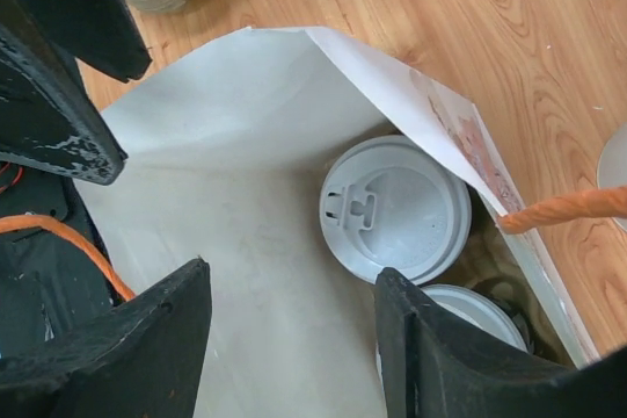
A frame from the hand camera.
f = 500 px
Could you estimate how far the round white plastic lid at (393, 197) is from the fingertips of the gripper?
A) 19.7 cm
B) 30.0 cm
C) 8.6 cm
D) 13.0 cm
D)
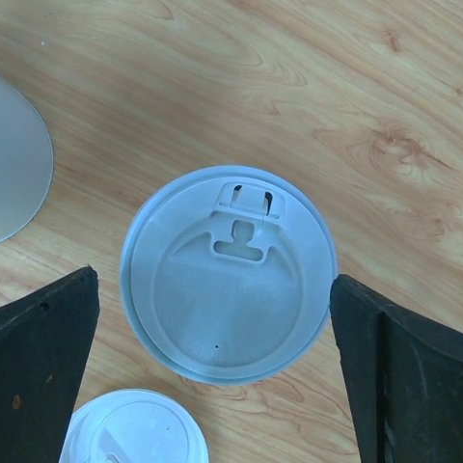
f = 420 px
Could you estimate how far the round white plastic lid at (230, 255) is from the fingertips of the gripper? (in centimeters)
1.5 cm
